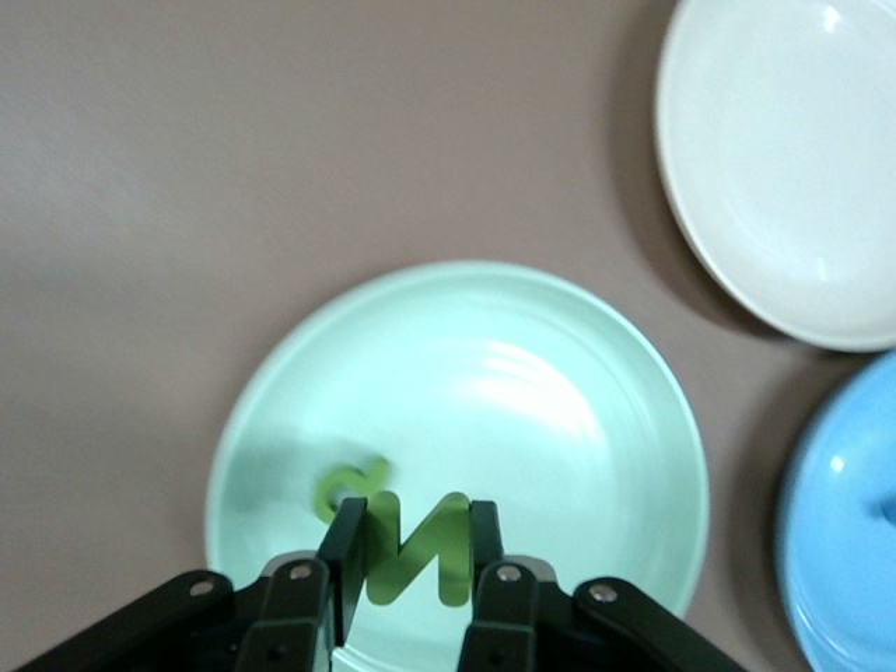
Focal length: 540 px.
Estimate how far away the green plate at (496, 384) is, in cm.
21.6
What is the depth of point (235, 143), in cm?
21.9
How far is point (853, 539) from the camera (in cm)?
26.4
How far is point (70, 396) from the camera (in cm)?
21.0
